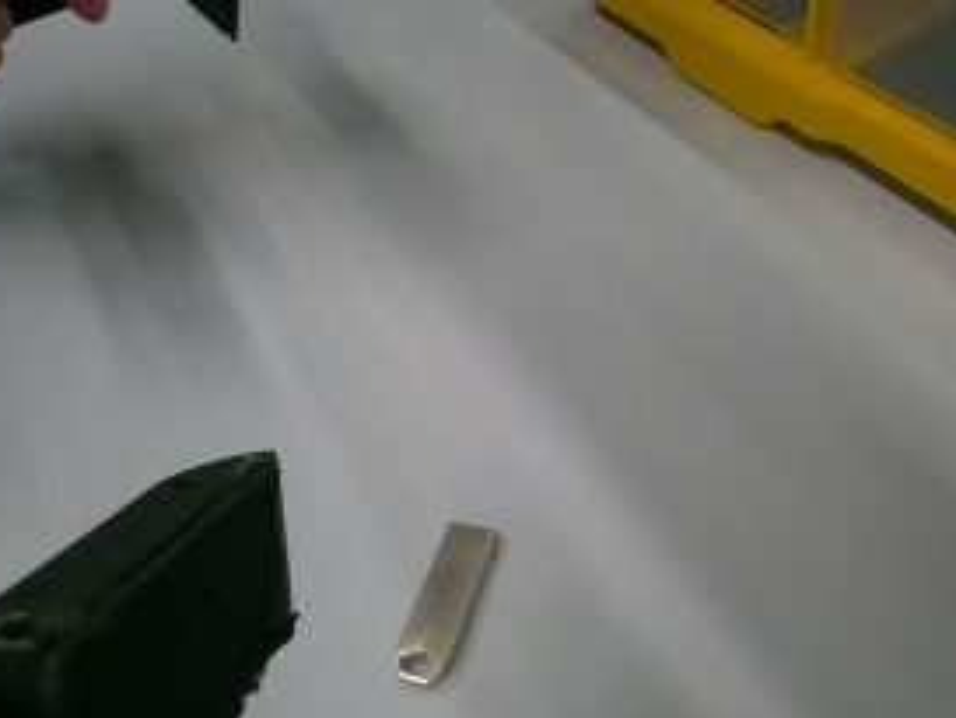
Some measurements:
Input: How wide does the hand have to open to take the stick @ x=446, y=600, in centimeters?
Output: 1.4 cm
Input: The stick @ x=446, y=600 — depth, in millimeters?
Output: 173 mm
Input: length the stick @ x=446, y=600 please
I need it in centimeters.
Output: 3.8 cm
